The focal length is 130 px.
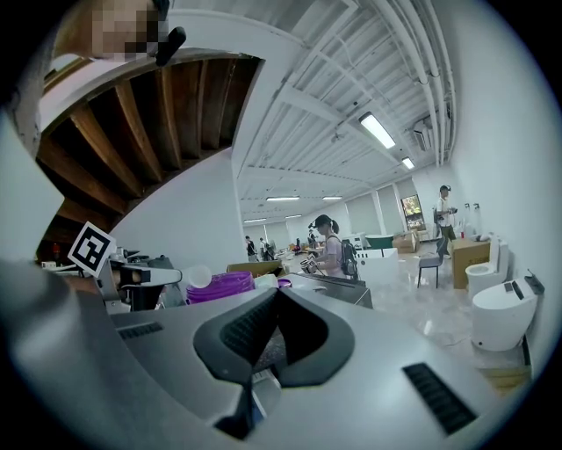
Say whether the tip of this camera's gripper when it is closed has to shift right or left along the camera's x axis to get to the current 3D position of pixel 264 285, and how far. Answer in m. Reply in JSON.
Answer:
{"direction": "left", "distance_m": 0.060}

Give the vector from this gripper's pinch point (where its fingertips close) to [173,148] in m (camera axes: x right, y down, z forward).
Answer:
(-1.031, -0.766, 0.854)

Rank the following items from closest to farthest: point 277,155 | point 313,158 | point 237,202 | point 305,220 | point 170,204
point 170,204
point 237,202
point 277,155
point 313,158
point 305,220

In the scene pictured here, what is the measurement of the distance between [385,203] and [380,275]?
331.9cm

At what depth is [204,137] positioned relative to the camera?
130.8 centimetres

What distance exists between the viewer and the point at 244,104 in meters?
1.089

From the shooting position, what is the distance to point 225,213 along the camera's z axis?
1.670m

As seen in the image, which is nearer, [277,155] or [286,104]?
[286,104]

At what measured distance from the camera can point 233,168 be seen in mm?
1857

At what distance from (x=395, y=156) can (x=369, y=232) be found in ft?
9.813

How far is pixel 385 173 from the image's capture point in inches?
143.74

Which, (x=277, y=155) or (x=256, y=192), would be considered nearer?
(x=277, y=155)

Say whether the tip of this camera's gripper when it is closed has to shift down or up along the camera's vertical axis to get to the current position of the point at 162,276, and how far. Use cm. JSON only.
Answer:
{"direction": "down", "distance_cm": 3.7}

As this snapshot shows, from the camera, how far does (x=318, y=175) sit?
11.393 ft

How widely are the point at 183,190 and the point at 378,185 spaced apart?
5854mm

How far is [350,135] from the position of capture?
6.650 feet

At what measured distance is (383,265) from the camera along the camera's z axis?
225.1 cm

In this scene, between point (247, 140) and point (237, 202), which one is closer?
point (247, 140)

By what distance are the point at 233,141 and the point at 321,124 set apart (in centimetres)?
135.7

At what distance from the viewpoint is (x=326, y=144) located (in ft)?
7.378

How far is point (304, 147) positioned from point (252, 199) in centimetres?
238.8

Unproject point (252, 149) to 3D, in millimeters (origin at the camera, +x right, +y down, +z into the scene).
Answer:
(-419, -1046, 1747)

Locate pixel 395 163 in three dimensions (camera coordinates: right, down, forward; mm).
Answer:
(3229, -1681, 2872)

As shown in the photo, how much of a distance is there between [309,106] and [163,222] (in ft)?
6.930

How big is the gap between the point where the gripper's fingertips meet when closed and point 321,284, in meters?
0.540

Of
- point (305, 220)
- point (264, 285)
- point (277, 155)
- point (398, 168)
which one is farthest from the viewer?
point (305, 220)

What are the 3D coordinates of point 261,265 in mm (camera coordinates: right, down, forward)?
(-206, 441, 1293)
